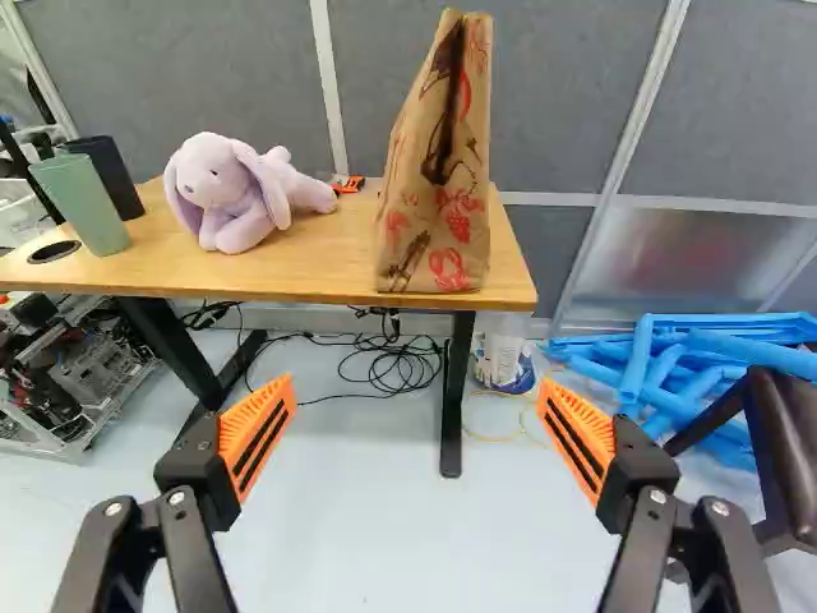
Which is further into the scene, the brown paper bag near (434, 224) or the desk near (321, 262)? The desk
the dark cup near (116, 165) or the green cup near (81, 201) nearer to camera The green cup
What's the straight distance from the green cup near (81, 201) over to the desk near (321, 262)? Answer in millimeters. 432 mm
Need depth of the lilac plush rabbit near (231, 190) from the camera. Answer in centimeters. 54 cm
